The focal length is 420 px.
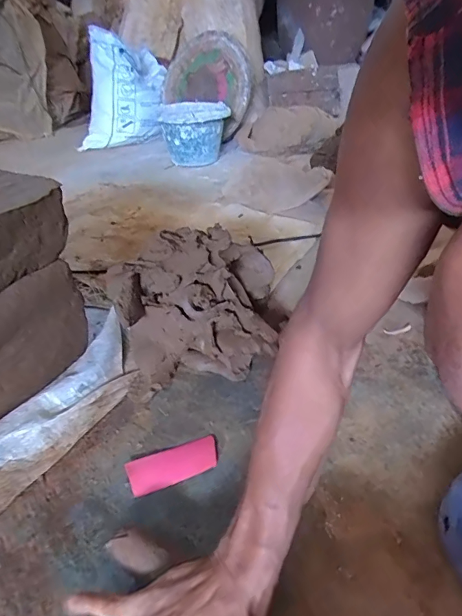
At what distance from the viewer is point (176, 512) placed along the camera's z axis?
18.14 inches

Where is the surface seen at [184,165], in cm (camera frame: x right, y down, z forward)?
(-15.1, -45.8, 136.9)

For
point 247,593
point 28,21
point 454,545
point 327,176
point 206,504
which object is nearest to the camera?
point 247,593

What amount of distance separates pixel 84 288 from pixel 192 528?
496 millimetres

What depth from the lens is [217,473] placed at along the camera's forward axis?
0.494 m

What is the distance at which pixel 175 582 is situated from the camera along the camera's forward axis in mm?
365

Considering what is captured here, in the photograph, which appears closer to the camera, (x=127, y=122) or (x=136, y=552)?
(x=136, y=552)

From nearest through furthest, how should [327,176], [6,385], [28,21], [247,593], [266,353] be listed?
[247,593] < [6,385] < [266,353] < [327,176] < [28,21]

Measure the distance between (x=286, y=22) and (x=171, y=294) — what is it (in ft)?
4.776

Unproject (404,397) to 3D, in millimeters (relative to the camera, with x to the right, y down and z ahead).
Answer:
(236, 122, 578)

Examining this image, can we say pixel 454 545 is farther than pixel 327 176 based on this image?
No

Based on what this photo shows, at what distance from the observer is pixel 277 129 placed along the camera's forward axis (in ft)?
4.690

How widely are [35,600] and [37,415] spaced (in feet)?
0.695

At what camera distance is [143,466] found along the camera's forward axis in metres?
0.504

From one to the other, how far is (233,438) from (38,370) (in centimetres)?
28.4

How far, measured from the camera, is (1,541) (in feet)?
1.451

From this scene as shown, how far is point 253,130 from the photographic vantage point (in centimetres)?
145.0

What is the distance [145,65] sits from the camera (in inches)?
62.48

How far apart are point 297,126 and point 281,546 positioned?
1.384 metres

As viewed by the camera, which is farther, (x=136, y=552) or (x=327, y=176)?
(x=327, y=176)

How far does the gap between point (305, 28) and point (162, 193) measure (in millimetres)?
930

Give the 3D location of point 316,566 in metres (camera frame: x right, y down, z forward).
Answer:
(0.083, 0.251, 0.413)

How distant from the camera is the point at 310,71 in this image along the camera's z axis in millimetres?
1519
